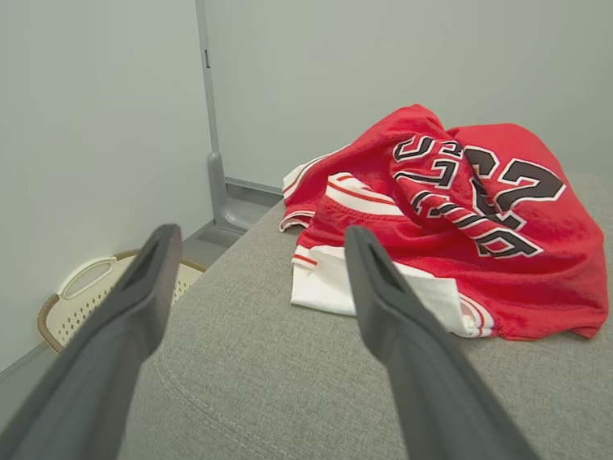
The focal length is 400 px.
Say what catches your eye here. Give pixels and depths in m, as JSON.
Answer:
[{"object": "garment", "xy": [461, 223], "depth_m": 0.315}]

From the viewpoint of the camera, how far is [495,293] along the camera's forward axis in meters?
0.305

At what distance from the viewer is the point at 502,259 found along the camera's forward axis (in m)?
0.303

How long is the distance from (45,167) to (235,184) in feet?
2.091

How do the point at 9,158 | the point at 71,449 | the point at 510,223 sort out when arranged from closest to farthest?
the point at 71,449 → the point at 510,223 → the point at 9,158

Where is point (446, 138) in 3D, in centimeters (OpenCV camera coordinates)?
(12.3, -8.1, 36.7)

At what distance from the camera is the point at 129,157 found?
646 mm

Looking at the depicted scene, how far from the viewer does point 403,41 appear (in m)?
0.799

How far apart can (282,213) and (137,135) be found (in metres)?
0.366

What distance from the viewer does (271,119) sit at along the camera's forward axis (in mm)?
991

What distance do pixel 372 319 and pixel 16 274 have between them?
61.2 cm

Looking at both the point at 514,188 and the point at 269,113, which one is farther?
the point at 269,113

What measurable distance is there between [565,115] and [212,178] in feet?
2.253

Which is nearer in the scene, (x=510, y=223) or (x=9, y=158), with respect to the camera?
(x=510, y=223)

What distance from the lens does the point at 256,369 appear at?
0.274m

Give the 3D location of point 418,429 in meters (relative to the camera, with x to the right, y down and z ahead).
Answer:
(0.017, 0.031, 0.066)

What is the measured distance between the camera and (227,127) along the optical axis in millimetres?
1051

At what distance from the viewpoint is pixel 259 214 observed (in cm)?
107.4
